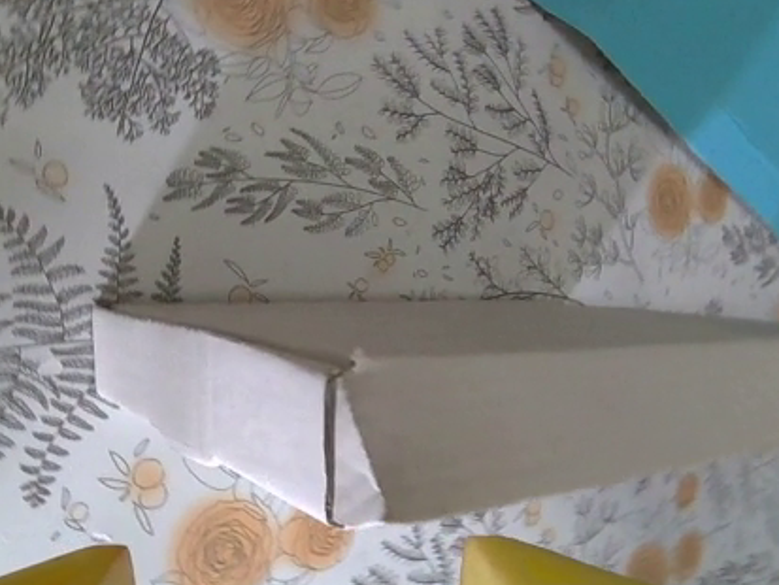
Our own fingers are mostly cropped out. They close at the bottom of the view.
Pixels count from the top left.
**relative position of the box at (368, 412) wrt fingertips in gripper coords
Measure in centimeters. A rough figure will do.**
That's 1cm right, 0cm up and 3cm forward.

